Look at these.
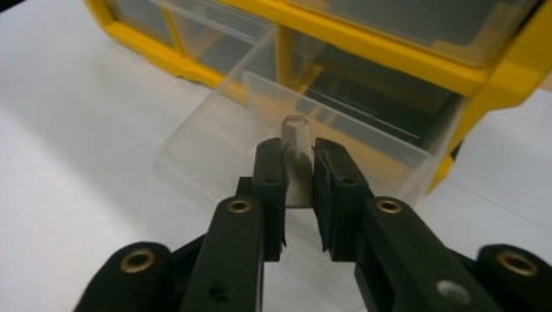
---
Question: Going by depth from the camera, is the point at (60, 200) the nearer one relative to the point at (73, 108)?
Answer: yes

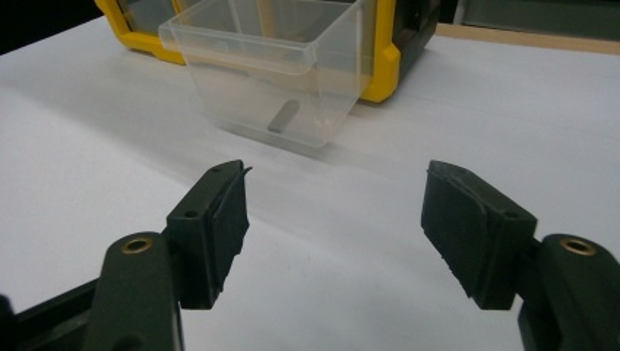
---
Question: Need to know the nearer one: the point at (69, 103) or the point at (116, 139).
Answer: the point at (116, 139)

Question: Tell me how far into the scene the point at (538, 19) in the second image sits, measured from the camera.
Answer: 127.0 centimetres

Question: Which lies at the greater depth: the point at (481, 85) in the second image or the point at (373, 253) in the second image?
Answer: the point at (481, 85) in the second image

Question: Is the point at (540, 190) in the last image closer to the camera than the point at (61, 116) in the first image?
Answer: yes

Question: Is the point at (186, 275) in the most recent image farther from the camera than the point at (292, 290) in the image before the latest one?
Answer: no

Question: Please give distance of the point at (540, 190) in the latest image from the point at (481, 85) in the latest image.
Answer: 13.8 centimetres

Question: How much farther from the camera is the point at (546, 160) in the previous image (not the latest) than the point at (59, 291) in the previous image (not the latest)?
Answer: 3.7 centimetres

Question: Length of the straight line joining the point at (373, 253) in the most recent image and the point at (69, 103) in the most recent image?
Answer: 36.9 centimetres

